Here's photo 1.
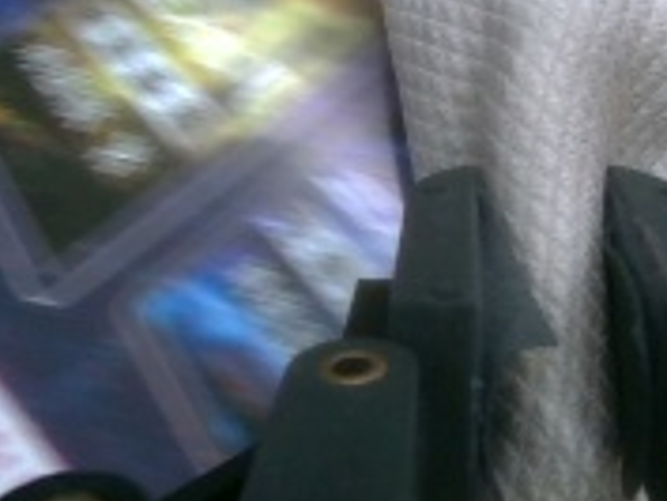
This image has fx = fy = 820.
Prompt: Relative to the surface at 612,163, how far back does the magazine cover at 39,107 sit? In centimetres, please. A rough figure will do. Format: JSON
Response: {"estimate_cm": 4}

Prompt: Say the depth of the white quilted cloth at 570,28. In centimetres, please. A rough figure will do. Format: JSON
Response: {"estimate_cm": 8}

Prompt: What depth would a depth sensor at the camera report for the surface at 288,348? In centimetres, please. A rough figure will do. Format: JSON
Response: {"estimate_cm": 11}

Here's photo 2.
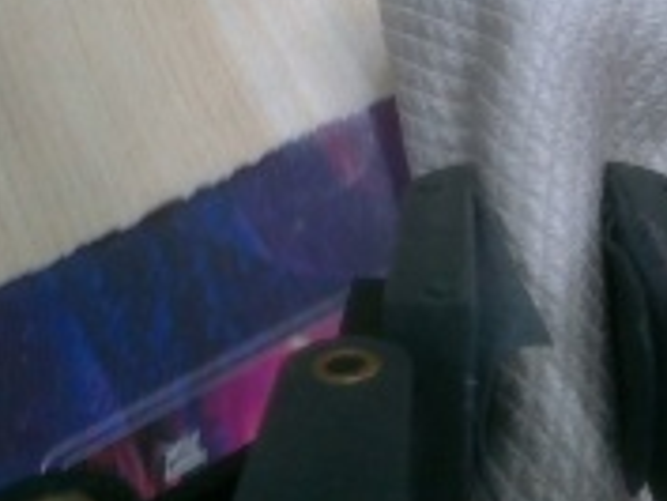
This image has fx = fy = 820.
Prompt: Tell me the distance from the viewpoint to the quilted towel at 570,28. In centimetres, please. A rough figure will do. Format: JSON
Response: {"estimate_cm": 8}

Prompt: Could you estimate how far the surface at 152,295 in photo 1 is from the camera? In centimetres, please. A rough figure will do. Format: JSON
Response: {"estimate_cm": 11}

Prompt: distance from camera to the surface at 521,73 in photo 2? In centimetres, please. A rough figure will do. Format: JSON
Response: {"estimate_cm": 8}

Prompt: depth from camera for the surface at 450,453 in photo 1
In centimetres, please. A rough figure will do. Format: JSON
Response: {"estimate_cm": 7}

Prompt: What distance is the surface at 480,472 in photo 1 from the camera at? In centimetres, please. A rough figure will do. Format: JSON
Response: {"estimate_cm": 8}

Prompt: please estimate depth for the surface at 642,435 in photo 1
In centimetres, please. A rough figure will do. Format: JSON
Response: {"estimate_cm": 7}

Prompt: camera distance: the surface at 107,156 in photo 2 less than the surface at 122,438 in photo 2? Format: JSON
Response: {"estimate": false}

